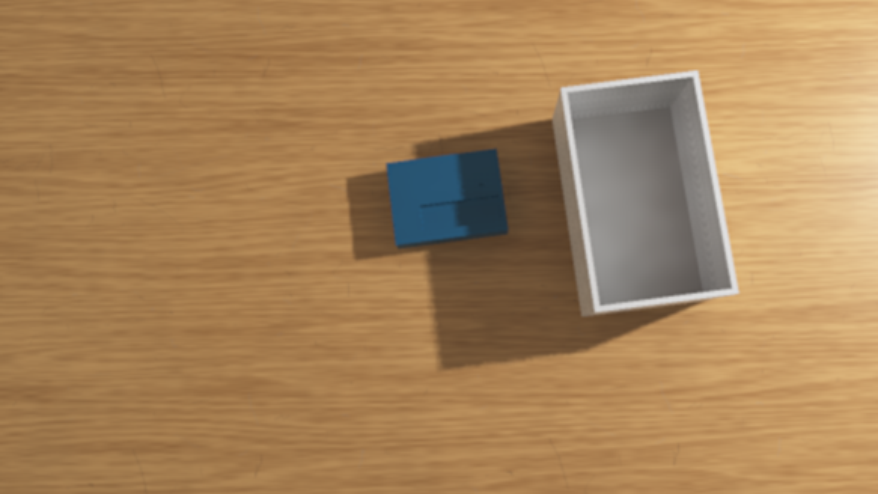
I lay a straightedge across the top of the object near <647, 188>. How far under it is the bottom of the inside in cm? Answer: 8.7
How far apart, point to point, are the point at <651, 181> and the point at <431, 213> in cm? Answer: 22.2
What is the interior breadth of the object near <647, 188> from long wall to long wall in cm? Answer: 11.6
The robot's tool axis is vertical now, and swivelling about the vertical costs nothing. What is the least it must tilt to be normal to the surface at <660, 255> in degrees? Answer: 0
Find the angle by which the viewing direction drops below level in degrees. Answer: 82
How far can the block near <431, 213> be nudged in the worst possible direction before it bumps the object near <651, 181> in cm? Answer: 6.1
